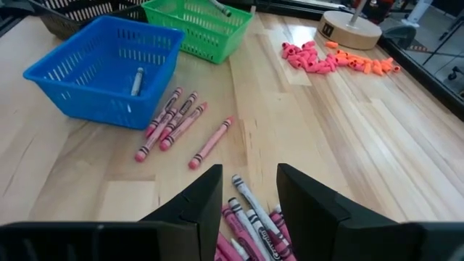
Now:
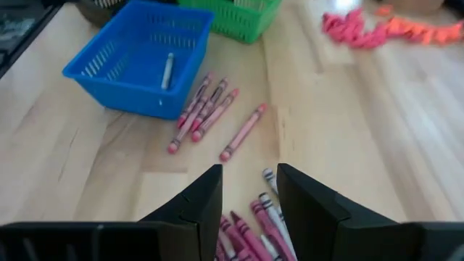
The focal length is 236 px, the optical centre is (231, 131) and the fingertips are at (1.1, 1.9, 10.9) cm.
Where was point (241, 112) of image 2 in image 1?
[209, 125]
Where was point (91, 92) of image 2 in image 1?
[53, 98]
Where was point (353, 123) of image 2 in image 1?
[313, 136]
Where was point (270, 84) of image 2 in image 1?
[237, 100]
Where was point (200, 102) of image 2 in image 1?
[169, 113]
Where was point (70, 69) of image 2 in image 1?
[32, 72]
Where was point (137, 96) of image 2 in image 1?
[105, 102]
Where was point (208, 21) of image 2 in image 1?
[178, 39]
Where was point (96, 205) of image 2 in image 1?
[51, 216]
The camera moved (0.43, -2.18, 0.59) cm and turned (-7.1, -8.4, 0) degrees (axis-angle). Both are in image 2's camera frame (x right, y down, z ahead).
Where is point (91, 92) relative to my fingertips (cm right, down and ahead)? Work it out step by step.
In image 1: (53, 98)
Lens distortion: small
Corrected for the turn = (53, 98) rotated by (7.1, 8.4, 0) degrees = (99, 72)
Disparity in y = 72 − 92 = -20 px
Pixels from centre = 72 − 131 = -59 px
Depth = (focal length × move down − pixels from centre × move ahead) ÷ disparity = (236 × (-2.18) − (-59) × 0.59) ÷ (-20) = (-514.48 − (-34.81)) ÷ (-20) = -479.67 ÷ (-20) = 24.0 cm
Right of the camera = (x − centre x) × depth ÷ focal length = (91 − 231) × 24.0 ÷ 236 = -14.2 cm
Down from the camera = (y − centre y) × depth ÷ focal length = (92 − 131) × 24.0 ÷ 236 = -4.0 cm
From the fingertips = (right, down, depth) − fingertips = (-14.2, -4.0, 24.0) − (1.1, 1.9, 10.9) = (-15.3, -5.9, 13.1) cm
Between the fingers? no
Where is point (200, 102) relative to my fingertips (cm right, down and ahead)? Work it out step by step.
In image 1: (169, 113)
Lens distortion: small
Corrected for the turn = (169, 113) rotated by (7.1, 8.4, 0) degrees = (204, 84)
Disparity in y = 84 − 102 = -18 px
Pixels from centre = 84 − 131 = -47 px
Depth = (focal length × move down − pixels from centre × move ahead) ÷ disparity = (236 × (-2.18) − (-47) × 0.59) ÷ (-18) = (-514.48 − (-27.73)) ÷ (-18) = -486.75 ÷ (-18) = 27.0 cm
Right of the camera = (x − centre x) × depth ÷ focal length = (200 − 231) × 27.0 ÷ 236 = -3.5 cm
Down from the camera = (y − centre y) × depth ÷ focal length = (102 − 131) × 27.0 ÷ 236 = -3.3 cm
From the fingertips = (right, down, depth) − fingertips = (-3.5, -3.3, 27.0) − (1.1, 1.9, 10.9) = (-4.6, -5.2, 16.1) cm
Between the fingers? no
